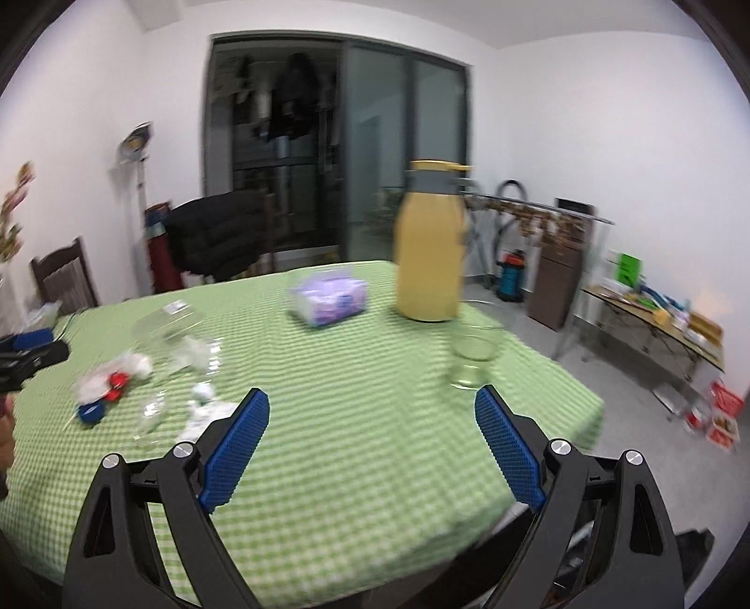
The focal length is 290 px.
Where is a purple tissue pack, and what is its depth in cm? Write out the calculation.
Pixel: (327, 300)
Edges: (293, 303), (366, 293)
Apparent size = √((366 − 293)² + (303 − 293)²) = 74 px
Real size ≈ 14.7 cm
Depth = focal length × real size ÷ apparent size = 290 × 14.7 ÷ 74 = 57.6 cm
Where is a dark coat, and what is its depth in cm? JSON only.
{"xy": [215, 239], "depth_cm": 106.7}
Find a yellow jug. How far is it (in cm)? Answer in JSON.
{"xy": [431, 253], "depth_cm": 51.9}
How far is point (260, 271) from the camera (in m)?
1.289
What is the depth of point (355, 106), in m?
1.864
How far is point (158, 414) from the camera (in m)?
0.302
